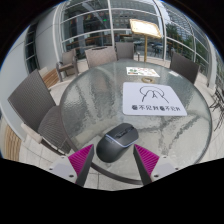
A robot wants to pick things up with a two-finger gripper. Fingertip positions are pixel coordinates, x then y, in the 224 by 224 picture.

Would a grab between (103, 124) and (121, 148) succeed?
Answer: No

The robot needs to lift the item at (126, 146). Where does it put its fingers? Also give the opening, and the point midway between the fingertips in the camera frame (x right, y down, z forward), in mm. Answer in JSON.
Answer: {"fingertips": [[108, 130], [134, 150]], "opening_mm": 87, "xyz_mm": [21, 72, 210]}

